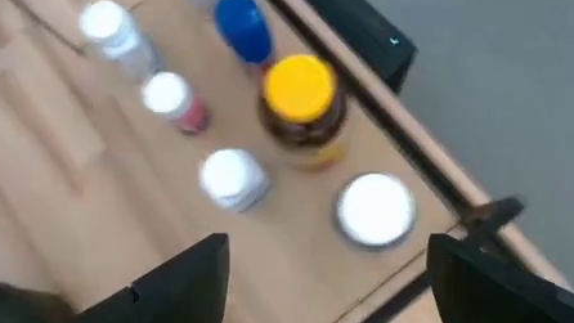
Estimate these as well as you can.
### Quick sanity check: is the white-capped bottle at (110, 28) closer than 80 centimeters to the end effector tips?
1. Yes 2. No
1. Yes

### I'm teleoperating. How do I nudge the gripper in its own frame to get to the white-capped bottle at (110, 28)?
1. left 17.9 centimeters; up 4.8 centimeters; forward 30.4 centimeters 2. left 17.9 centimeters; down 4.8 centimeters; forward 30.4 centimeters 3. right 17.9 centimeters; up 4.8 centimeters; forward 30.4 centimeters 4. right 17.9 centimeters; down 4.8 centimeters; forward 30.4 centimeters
1. left 17.9 centimeters; up 4.8 centimeters; forward 30.4 centimeters

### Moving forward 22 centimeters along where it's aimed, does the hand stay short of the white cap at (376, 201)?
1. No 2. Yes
1. No

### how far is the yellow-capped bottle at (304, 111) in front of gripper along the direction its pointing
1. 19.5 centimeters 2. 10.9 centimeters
1. 19.5 centimeters

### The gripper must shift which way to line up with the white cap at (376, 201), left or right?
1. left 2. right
2. right

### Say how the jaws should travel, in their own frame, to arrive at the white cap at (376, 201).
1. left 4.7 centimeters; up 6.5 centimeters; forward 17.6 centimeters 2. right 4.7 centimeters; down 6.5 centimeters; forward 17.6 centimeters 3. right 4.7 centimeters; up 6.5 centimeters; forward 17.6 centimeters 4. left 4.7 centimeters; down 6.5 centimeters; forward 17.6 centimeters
2. right 4.7 centimeters; down 6.5 centimeters; forward 17.6 centimeters

